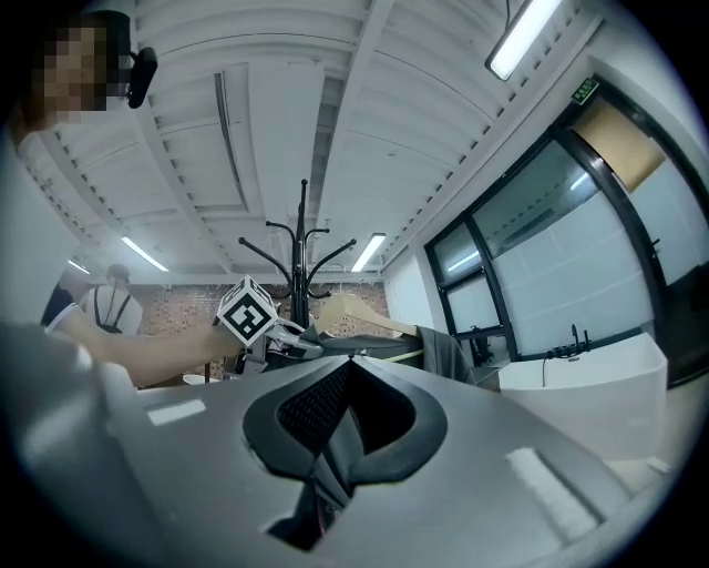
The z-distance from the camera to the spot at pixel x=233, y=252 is 272.5 cm.
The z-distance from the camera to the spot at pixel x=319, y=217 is 205.1 cm.
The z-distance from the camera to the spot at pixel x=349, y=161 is 156.0 cm.
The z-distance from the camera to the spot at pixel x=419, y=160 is 159.4 cm.
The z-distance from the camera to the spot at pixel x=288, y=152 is 110.1 cm.
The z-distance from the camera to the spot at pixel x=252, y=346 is 22.1 cm.
